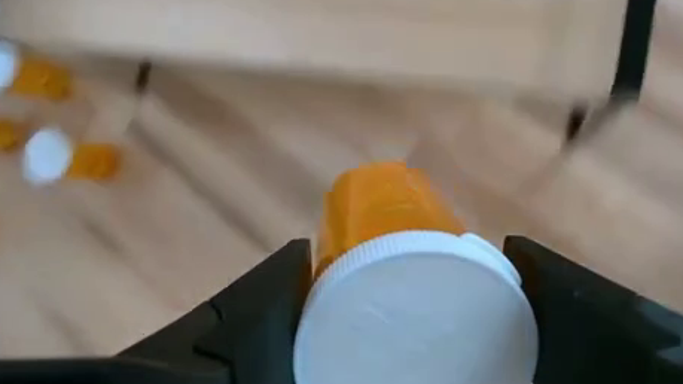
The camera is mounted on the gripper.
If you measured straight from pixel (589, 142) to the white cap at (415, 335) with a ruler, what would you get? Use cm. 32.0 centimetres
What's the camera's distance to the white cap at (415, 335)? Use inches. 3.5 inches
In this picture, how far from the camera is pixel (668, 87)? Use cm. 33.4 centimetres
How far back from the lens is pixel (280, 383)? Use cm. 8.0 centimetres
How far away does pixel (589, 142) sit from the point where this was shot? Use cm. 35.0 centimetres
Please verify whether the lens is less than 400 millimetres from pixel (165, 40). yes
